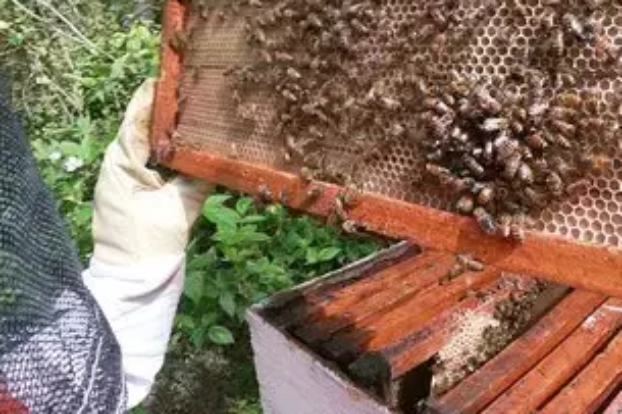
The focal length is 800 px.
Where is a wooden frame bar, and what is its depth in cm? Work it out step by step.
Pixel: (443, 331)
Opposite edges: (353, 374), (565, 288)
Span in pixels = √((565 - 353)² + (374 - 288)²) = 229 px
True span ≈ 22.1 cm
Distance from the camera = focal length × true span / span in pixels = 800 × 22.1 / 229 = 77.2 cm
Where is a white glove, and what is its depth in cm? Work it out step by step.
Pixel: (141, 247)
Opposite edges: (137, 402), (149, 80)
Span in pixels = √((149 - 137)² + (402 - 80)²) = 322 px
True span ≈ 30.7 cm
Distance from the camera = focal length × true span / span in pixels = 800 × 30.7 / 322 = 76.3 cm
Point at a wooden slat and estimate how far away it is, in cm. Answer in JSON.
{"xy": [492, 249], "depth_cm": 53.9}
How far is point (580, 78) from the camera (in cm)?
51.9
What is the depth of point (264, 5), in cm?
71.8
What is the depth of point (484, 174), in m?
0.541
